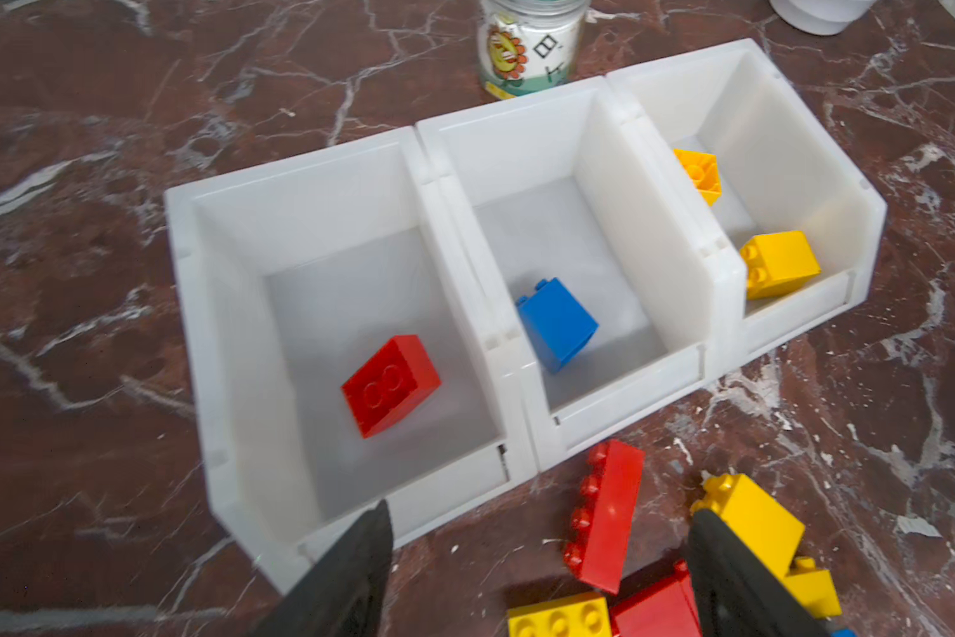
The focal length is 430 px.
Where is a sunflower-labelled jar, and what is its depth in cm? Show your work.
Location: (532, 11)
Edges: (482, 12), (587, 8)
Size in the image = sqrt((587 - 482)**2 + (12 - 8)**2) = 105 px
True size ~ 7.3 cm
Distance from the camera = focal length * true size / size in the image = 430 * 7.3 / 105 = 29.9 cm
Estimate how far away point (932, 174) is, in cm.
38.4
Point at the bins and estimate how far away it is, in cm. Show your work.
Location: (288, 166)
Edges: (195, 399), (883, 213)
Size in the image = sqrt((883 - 195)**2 + (399 - 213)**2) = 713 px
True size ~ 36.3 cm
Distance from the camera = focal length * true size / size in the image = 430 * 36.3 / 713 = 21.9 cm
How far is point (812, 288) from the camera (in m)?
0.267
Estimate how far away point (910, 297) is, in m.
0.329
